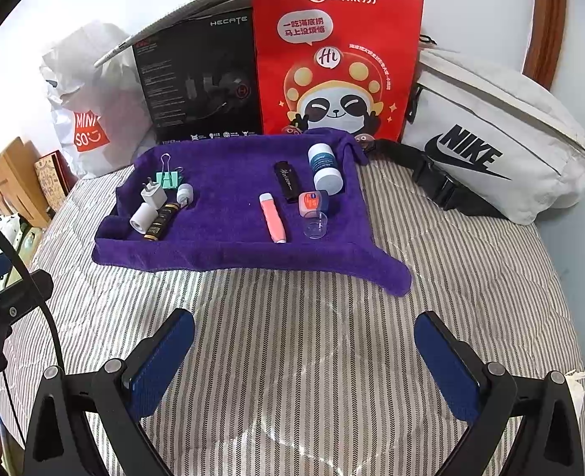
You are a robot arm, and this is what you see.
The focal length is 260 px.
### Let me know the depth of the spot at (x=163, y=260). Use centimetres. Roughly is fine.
26 centimetres

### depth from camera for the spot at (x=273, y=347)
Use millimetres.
221 millimetres

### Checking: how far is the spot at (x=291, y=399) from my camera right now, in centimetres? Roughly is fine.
19 centimetres

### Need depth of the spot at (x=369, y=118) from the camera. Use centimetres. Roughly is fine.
36 centimetres

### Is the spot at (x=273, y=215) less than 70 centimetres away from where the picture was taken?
Yes

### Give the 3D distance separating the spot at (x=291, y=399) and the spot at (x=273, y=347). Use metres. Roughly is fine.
0.05 metres

